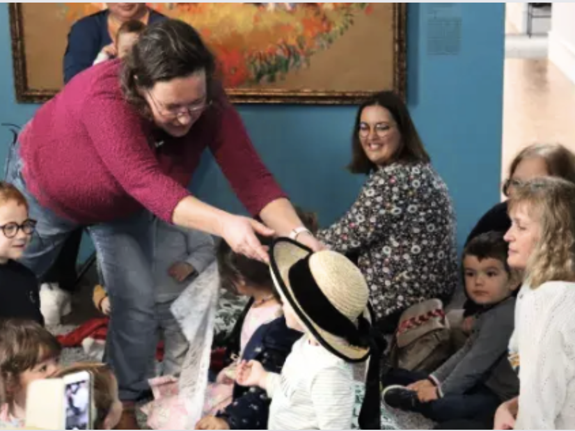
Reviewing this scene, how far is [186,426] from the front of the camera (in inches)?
117

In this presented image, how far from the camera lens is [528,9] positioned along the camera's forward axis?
40.5ft

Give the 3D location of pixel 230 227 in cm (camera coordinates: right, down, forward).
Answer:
(-12, 3, 250)

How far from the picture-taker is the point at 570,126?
7.10 metres

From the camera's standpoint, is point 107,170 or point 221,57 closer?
point 107,170

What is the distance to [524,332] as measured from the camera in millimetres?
2747

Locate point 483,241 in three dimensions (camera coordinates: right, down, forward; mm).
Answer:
(532, 70, 3361)

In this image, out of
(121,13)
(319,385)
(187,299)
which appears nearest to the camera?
(319,385)

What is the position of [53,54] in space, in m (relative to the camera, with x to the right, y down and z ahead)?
(-0.77, -0.53, 4.03)

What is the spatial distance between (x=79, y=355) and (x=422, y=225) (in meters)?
0.97

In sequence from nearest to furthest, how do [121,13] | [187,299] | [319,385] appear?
[319,385] → [187,299] → [121,13]

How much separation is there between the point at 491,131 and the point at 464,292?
0.65 m

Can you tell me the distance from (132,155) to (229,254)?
1.44 ft

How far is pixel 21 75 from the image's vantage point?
13.1ft

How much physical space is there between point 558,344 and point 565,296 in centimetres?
10

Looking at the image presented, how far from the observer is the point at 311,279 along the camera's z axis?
238cm

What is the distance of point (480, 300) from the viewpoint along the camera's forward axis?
3.39 m

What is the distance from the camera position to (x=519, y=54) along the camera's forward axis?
35.5 ft

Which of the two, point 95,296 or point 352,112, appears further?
point 352,112

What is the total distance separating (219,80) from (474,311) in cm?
117

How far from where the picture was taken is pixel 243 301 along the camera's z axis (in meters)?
2.99

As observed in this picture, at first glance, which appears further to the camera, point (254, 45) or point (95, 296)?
point (254, 45)

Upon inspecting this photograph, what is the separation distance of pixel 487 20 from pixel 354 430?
5.99 feet
